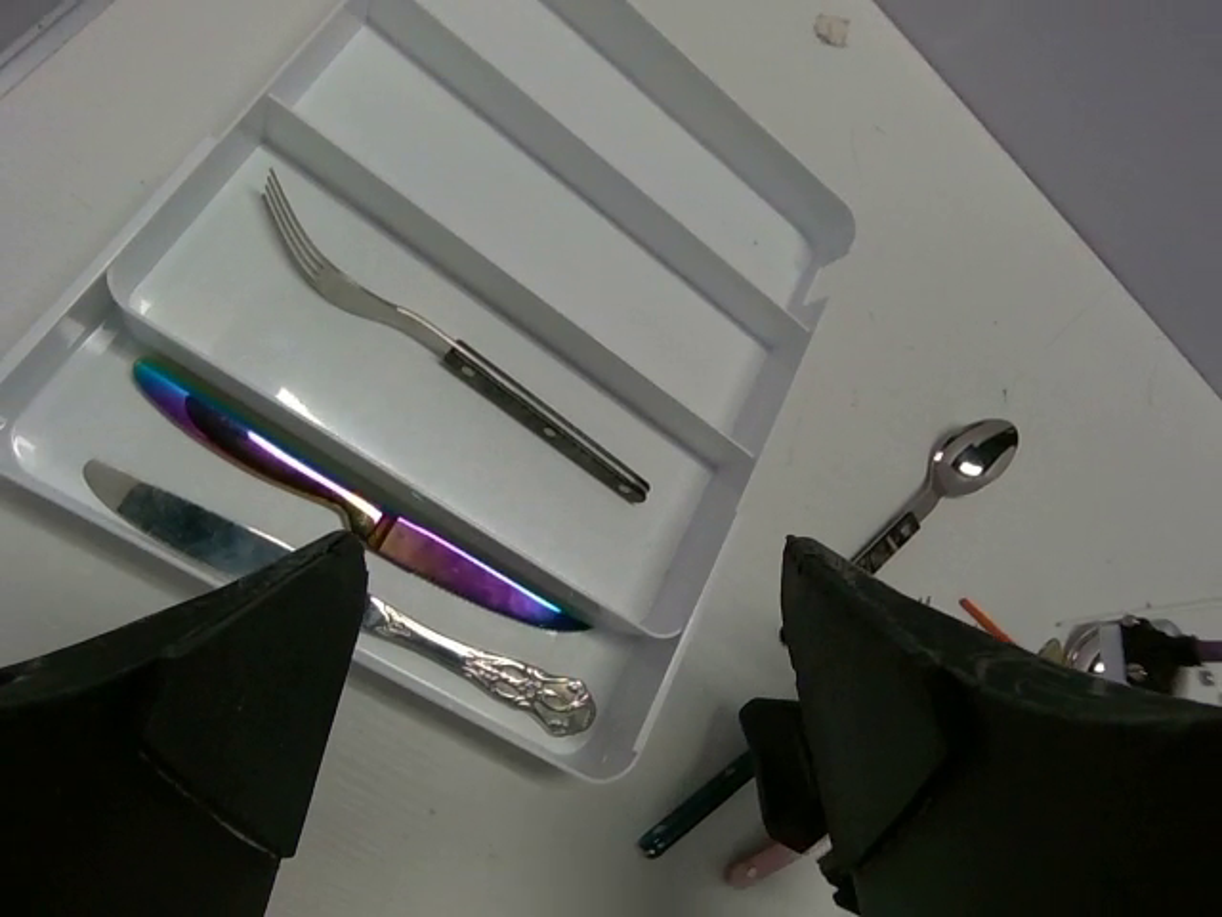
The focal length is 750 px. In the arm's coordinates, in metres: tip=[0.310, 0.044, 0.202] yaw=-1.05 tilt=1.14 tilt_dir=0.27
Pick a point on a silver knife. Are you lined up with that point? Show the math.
Silver knife: at (222, 545)
Where the gripper would land if lowered vertically: (376, 582)
Error right in the picture ≈ -0.060 m
Error up in the picture ≈ 0.014 m
Picture right, in the arm's axes = (cos(yaw), sin(yaw)) = (cos(-1.05), sin(-1.05)) = (0.498, -0.867)
Picture up, in the arm's axes = (-sin(yaw), cos(yaw)) = (0.867, 0.498)
Move = error right × picture right + error up × picture up = -0.060 × (0.498, -0.867) + 0.014 × (0.867, 0.498) = (-0.018, 0.059) m
Goal = tip + move = (0.310, 0.044) + (-0.018, 0.059) = (0.292, 0.103) m
Length of the move = √((-0.018)² + 0.059²) = 0.062 m
Lined up (within 0.02 m)? 0.062 ≥ 0.02, so no
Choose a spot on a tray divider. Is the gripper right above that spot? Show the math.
Tray divider: at (294, 138)
Where the gripper would land if lowered vertically: (376, 582)
Error right in the picture ≈ -0.049 m
Error up in the picture ≈ 0.178 m
Picture right, in the arm's axes = (cos(yaw), sin(yaw)) = (cos(-1.05), sin(-1.05)) = (0.498, -0.867)
Picture up, in the arm's axes = (-sin(yaw), cos(yaw)) = (0.867, 0.498)
Move = error right × picture right + error up × picture up = -0.049 × (0.498, -0.867) + 0.178 × (0.867, 0.498) = (0.130, 0.131) m
Goal = tip + move = (0.310, 0.044) + (0.130, 0.131) = (0.440, 0.175) m
Length of the move = √(0.130² + 0.131²) = 0.185 m
Lined up (within 0.02 m)? 0.185 ≥ 0.02, so no
